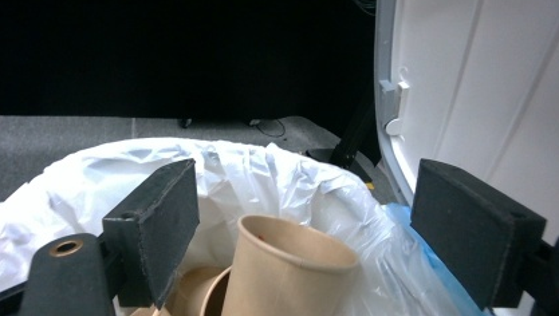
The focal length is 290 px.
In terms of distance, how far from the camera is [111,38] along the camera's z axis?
120.5 cm

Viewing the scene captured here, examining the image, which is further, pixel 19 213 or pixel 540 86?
pixel 19 213

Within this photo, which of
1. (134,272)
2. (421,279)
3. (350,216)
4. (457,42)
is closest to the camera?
(134,272)

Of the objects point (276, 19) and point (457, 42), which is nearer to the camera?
point (457, 42)

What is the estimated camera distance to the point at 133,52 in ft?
4.13

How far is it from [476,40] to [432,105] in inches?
1.65

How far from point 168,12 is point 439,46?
129.6 cm

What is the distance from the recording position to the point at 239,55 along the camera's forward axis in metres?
1.39

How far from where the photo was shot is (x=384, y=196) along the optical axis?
1.58 m

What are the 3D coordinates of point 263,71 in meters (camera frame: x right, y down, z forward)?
(-0.081, -0.438, 1.474)

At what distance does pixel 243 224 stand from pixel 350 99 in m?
1.50

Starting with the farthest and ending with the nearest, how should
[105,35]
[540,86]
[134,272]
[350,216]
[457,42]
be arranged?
[105,35], [350,216], [457,42], [540,86], [134,272]

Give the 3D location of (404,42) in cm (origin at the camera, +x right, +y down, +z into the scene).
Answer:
(7.0, -6.5, 16.1)

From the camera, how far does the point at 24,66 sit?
3.927 ft

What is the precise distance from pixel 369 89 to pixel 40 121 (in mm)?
1570

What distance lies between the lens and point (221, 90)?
148.8cm

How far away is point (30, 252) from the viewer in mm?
127

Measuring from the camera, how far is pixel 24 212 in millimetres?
132

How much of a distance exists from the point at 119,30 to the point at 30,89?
0.49m

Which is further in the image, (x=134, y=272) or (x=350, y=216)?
(x=350, y=216)

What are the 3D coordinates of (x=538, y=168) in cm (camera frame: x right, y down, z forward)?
(8.7, 0.3, 9.7)

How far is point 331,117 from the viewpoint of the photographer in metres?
1.69

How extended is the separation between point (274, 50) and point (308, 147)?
0.56 meters
